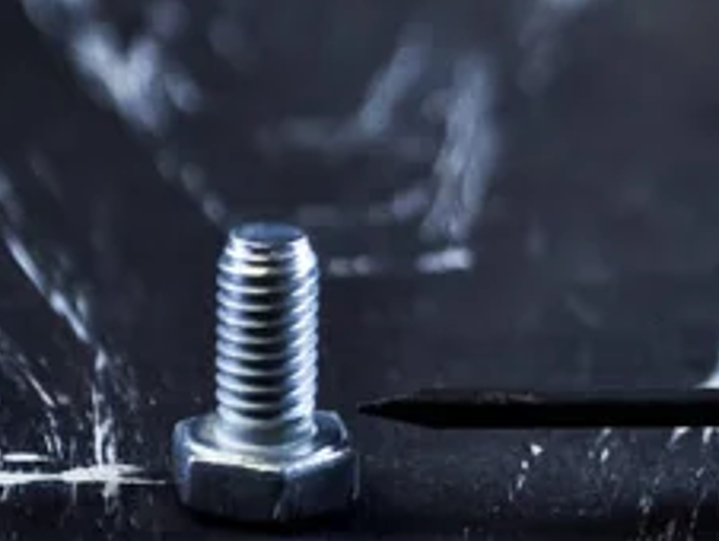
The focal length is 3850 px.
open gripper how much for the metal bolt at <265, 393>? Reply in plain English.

Around 11 millimetres across.

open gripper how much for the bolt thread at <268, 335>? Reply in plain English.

Around 7 millimetres across.

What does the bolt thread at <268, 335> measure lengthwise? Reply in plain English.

Roughly 15 millimetres at its longest.

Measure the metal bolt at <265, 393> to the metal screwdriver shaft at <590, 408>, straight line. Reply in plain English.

About 22 millimetres apart.

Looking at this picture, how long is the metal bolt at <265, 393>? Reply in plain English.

Best guess, 20 millimetres.

